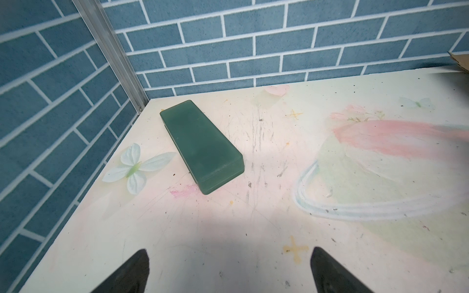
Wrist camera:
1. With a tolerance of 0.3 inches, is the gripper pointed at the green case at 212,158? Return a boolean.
False
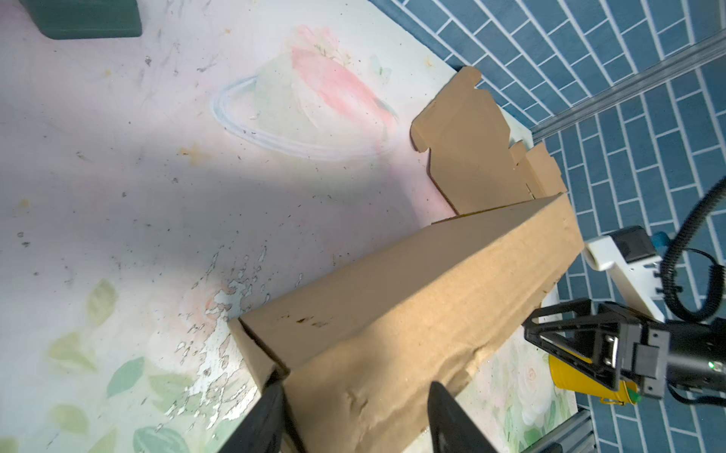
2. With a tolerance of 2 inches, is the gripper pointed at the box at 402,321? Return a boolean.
True
